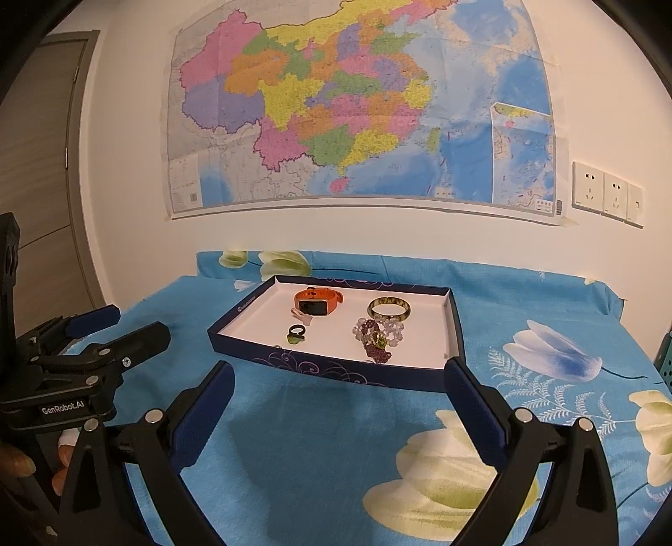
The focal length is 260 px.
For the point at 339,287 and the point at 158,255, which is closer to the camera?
the point at 339,287

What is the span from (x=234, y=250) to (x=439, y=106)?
0.525 metres

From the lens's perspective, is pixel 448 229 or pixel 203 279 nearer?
pixel 448 229

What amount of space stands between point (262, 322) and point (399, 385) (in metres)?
0.214

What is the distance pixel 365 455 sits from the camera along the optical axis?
174mm

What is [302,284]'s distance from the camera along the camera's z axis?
0.434 meters

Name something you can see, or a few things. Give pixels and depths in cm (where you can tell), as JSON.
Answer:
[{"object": "green-yellow bangle", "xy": [388, 310]}, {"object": "dark blue box lid", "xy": [318, 369], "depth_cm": 25.4}, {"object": "door", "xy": [42, 168]}, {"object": "orange watch", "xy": [318, 303], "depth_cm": 36.1}]

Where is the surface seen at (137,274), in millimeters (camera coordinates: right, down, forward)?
(-779, -64, 777)

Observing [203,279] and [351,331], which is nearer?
[351,331]

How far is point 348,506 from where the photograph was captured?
0.436 feet

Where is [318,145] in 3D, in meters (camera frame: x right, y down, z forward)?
(-0.035, -0.266, 0.420)

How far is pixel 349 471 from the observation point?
0.161 metres

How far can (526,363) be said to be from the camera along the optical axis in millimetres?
238

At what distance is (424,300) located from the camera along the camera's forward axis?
0.379 metres

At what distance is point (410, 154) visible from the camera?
1.250 feet

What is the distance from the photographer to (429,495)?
133 mm

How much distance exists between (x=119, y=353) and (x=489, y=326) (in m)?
0.390

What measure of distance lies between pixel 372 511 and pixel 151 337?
18.1 centimetres
